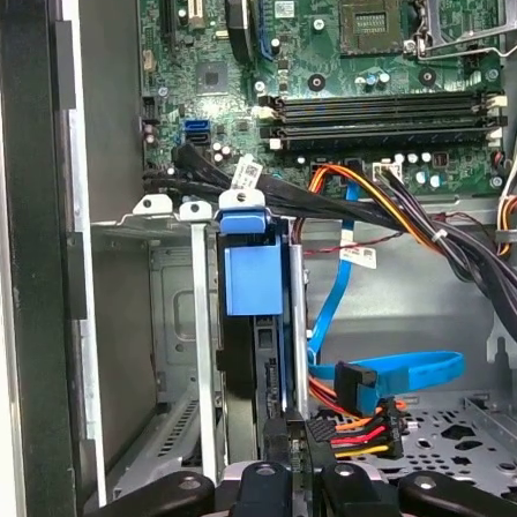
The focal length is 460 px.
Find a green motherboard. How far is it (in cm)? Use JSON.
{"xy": [332, 39], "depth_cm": 31.3}
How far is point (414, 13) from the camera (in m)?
0.310
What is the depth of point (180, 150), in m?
0.274
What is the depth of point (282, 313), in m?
0.183
